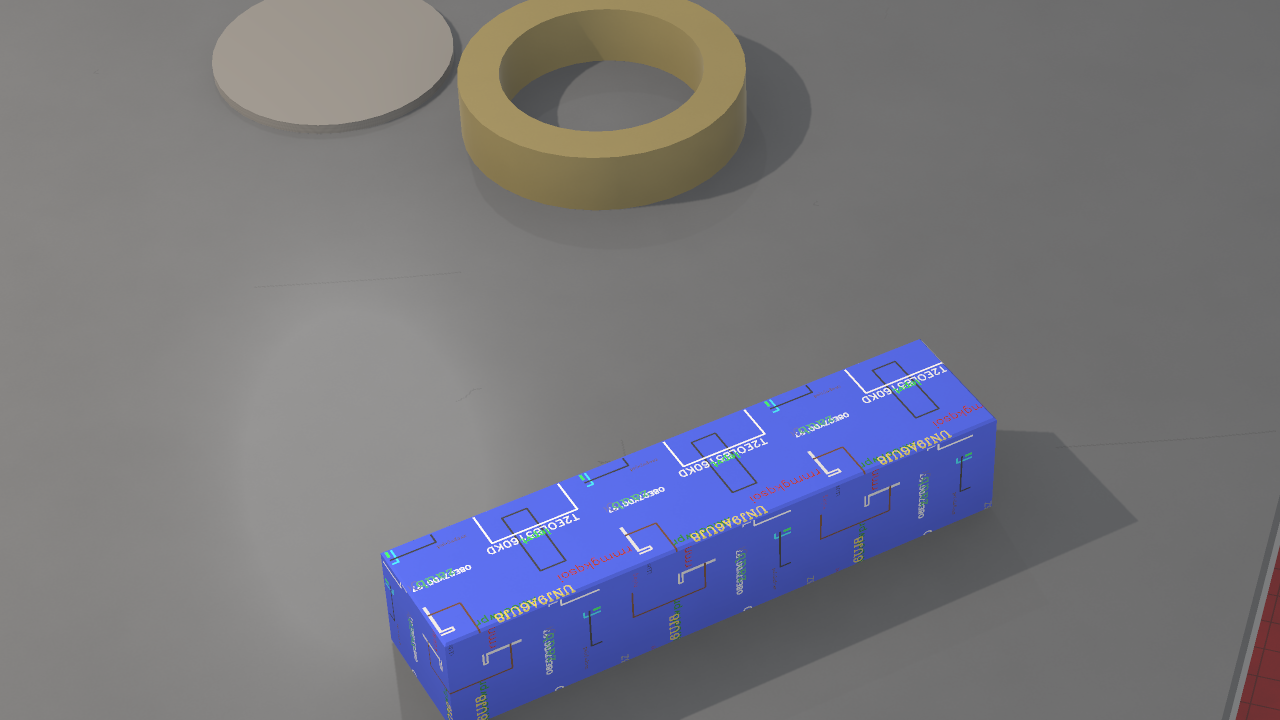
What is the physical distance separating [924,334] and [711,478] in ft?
0.45

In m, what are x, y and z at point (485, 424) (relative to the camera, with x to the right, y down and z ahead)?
(-0.052, 0.022, 1.031)

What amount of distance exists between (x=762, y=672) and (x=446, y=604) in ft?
0.34

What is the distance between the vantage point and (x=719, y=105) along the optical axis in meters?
1.12

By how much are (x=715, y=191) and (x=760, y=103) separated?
5.5 centimetres

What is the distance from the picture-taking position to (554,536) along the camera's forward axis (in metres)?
0.94

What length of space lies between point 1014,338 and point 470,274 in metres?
0.19

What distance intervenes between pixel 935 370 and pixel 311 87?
1.003ft

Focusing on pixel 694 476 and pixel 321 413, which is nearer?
pixel 694 476

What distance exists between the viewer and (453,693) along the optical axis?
0.92m

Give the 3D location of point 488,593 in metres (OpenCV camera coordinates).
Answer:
(-0.045, 0.070, 0.918)

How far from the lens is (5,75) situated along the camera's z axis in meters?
1.19

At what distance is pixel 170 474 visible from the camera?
1.02 m

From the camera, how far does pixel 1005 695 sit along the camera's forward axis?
93.4cm

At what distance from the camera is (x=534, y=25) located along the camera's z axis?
3.807ft

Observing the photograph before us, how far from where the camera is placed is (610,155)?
43.28 inches

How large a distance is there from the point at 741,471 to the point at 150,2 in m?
0.39

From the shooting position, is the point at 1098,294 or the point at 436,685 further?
the point at 1098,294

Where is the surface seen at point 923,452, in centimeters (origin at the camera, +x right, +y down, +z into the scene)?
(8.8, 2.9, 96.0)

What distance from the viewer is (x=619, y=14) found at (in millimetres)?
1168

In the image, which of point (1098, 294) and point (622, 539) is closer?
point (622, 539)
